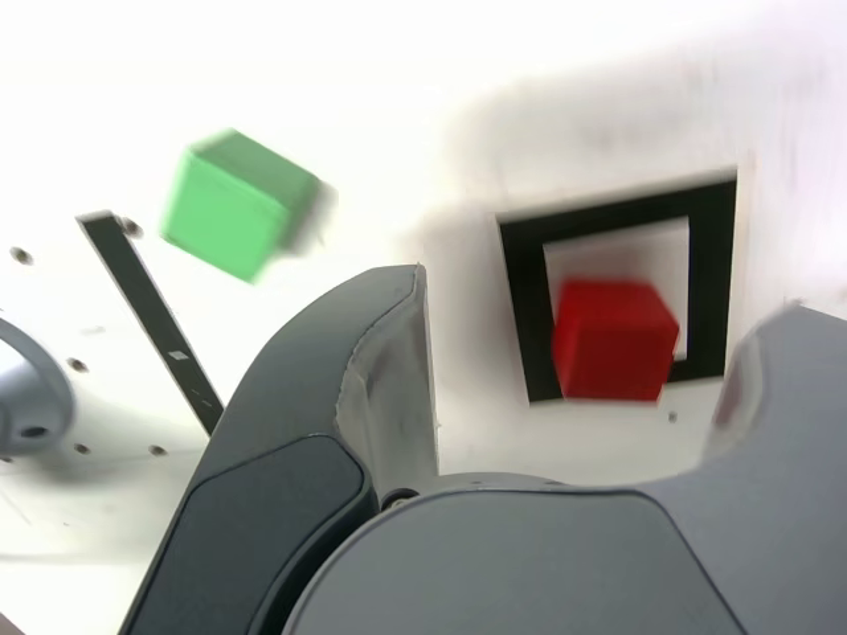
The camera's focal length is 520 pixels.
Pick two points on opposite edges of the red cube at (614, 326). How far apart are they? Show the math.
Actual size ≈ 5.3 cm
Opposite edges: (610, 400), (618, 281)
Size in the image = √((618 − 610)² + (400 − 281)²) = 119 px
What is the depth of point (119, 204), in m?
0.236
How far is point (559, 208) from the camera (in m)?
0.221
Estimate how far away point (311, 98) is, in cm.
20.6
